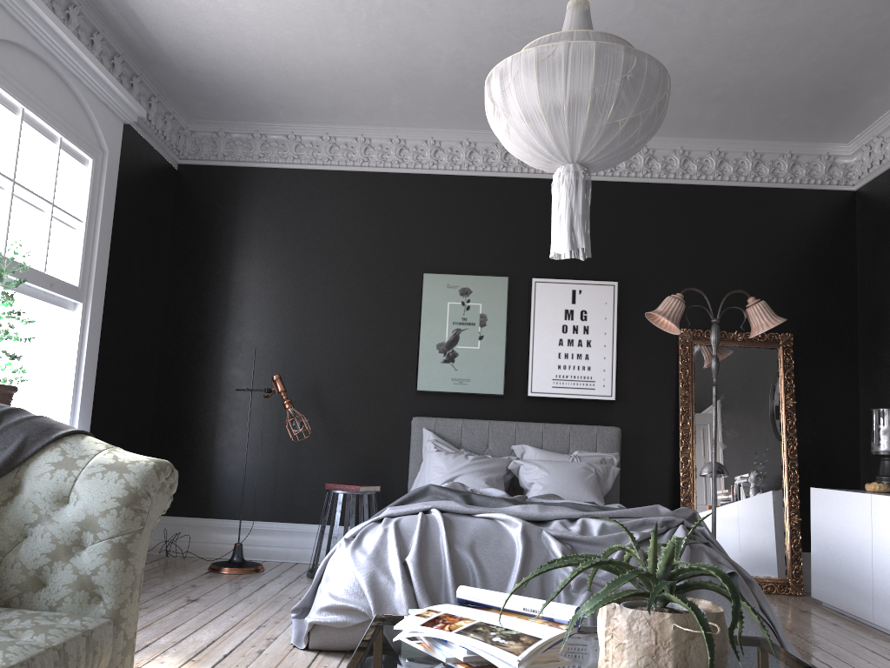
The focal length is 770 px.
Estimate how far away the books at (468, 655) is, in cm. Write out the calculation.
Edges: (414, 644), (559, 660)
Actual size ≈ 33.6 cm
Size in pixels = √((559 − 414)² + (660 − 644)²) = 146 px
Depth = focal length × actual size / size in pixels = 770 × 33.6 / 146 = 177.2 cm
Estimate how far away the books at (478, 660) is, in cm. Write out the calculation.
Edges: (416, 648), (570, 660)
Actual size ≈ 35.1 cm
Size in pixels = √((570 − 416)² + (660 − 648)²) = 154 px
Depth = focal length × actual size / size in pixels = 770 × 35.1 / 154 = 175.5 cm
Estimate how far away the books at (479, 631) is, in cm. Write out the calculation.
Edges: (408, 615), (547, 648)
Actual size ≈ 33.2 cm
Size in pixels = √((547 − 408)² + (648 − 615)²) = 143 px
Depth = focal length × actual size / size in pixels = 770 × 33.2 / 143 = 178.8 cm
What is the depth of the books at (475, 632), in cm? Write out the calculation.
Edges: (407, 618), (535, 648)
Actual size ≈ 30.4 cm
Size in pixels = √((535 − 407)² + (648 − 618)²) = 131 px
Depth = focal length × actual size / size in pixels = 770 × 30.4 / 131 = 178.7 cm
